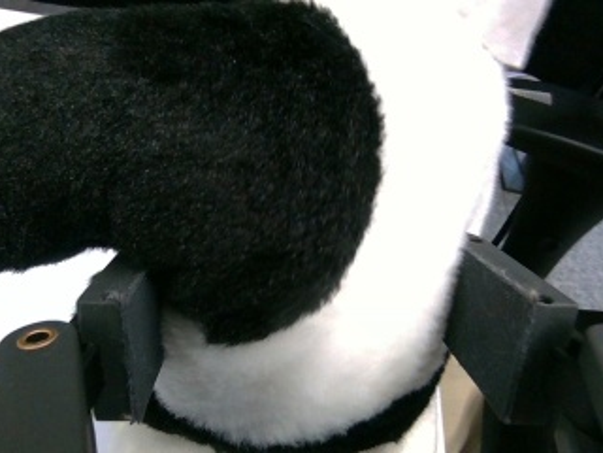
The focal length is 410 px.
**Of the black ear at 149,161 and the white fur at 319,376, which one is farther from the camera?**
That's the white fur.

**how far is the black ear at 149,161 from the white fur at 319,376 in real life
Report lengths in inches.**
That's roughly 2.2 inches.

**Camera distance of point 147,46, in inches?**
Around 2.8 inches.

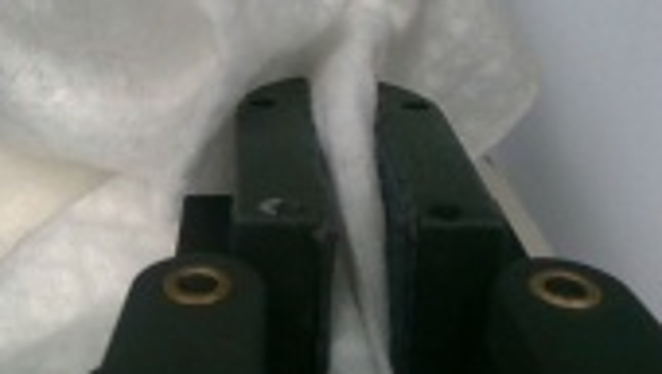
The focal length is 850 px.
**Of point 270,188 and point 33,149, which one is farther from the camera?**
That's point 33,149.

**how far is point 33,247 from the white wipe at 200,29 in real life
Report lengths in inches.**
That's roughly 1.3 inches.

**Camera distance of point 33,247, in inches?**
Around 3.8 inches.

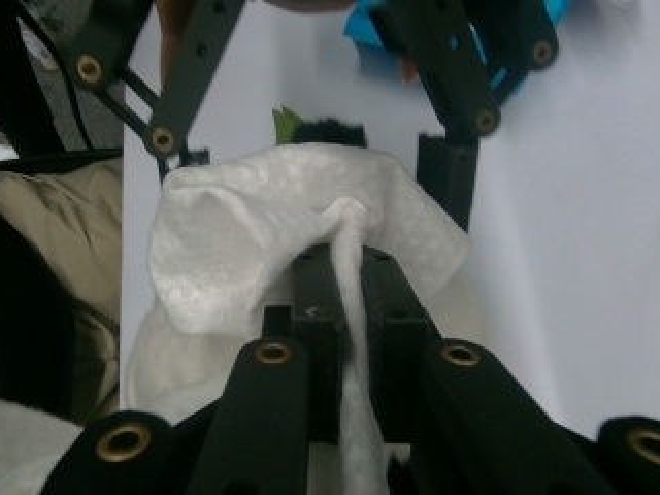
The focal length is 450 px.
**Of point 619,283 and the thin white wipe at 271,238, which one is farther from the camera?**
That's point 619,283.

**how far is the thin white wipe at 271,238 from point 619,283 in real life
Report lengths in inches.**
That's roughly 9.5 inches.

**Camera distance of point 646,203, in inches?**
Around 11.0 inches.

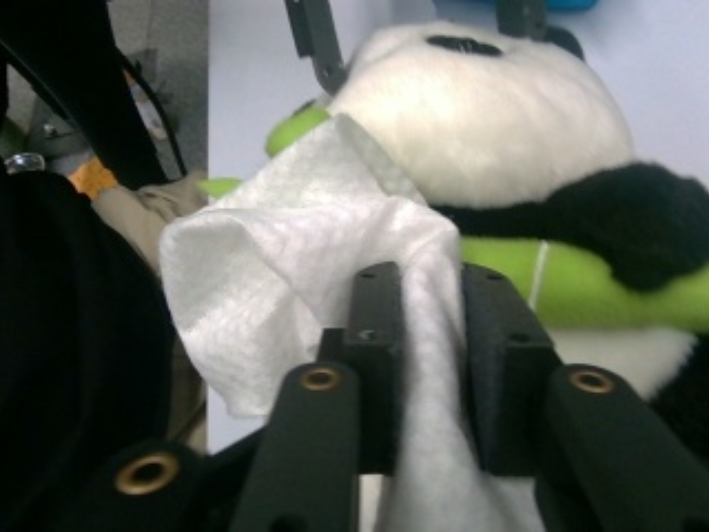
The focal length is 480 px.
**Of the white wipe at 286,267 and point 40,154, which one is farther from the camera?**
That's point 40,154.

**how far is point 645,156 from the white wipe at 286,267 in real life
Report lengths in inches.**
That's roughly 8.7 inches.

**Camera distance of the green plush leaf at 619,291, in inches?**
Around 4.1 inches.

